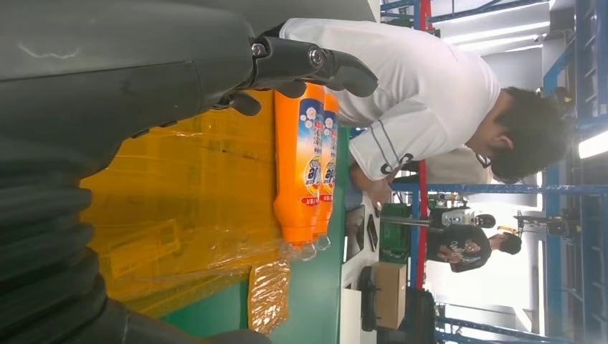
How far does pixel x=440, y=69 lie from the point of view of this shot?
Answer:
~28.0 in
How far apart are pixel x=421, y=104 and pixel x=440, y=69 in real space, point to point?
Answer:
~3.5 in
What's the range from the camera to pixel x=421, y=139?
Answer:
~28.8 in
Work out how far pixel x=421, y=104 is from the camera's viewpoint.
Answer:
~28.4 in
